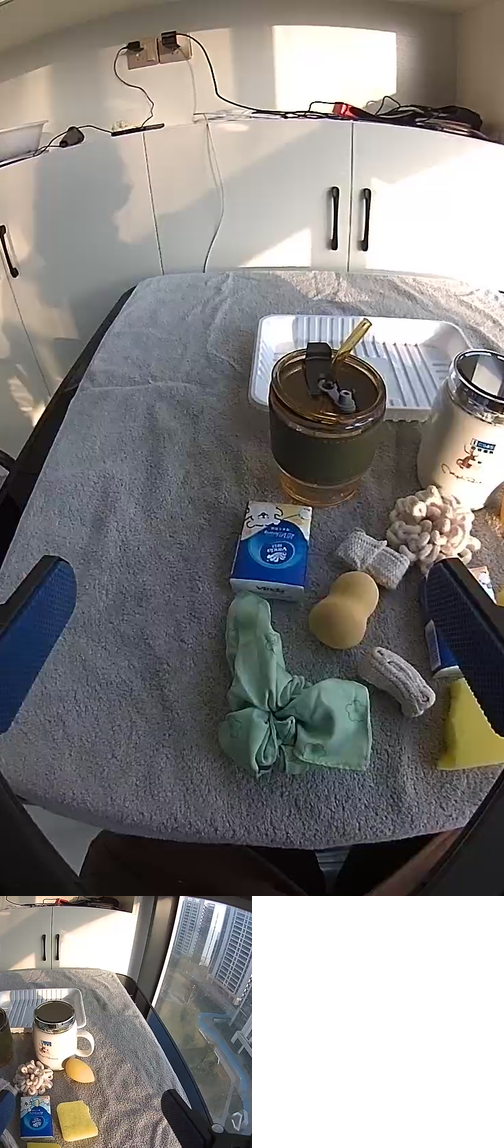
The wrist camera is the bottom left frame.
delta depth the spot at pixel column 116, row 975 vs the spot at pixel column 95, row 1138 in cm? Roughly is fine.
~54 cm.
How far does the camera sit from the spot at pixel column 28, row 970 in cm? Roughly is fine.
~74 cm.
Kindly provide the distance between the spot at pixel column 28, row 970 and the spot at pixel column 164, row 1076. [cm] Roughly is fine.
~76 cm.
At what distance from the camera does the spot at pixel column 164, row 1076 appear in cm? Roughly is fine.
~39 cm.
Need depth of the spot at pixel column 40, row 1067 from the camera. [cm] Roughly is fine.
~30 cm.
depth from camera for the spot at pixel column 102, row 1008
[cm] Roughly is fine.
~54 cm.
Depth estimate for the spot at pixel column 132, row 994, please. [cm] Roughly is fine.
~72 cm.
